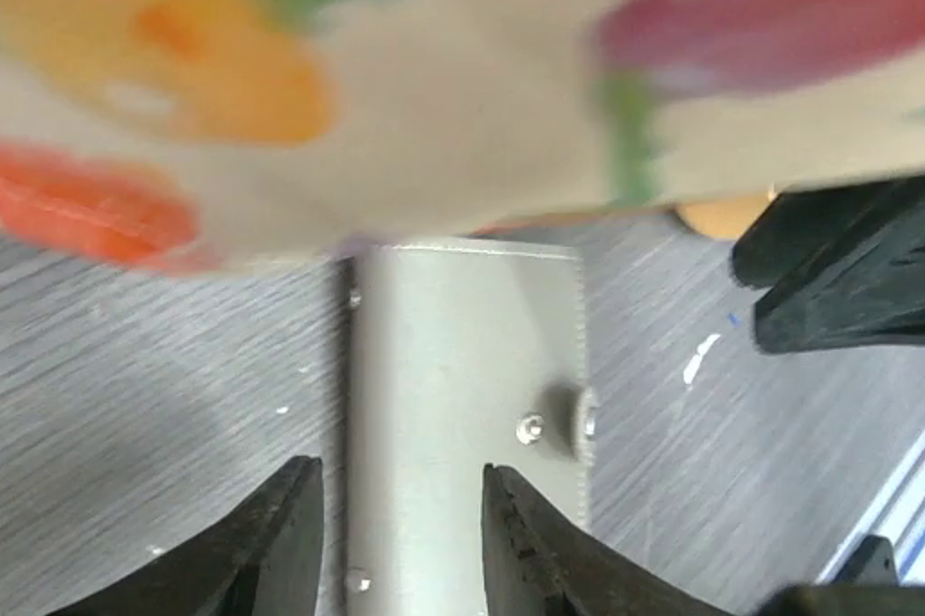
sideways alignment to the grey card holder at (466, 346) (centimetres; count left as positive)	-1.8
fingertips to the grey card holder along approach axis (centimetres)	6.1
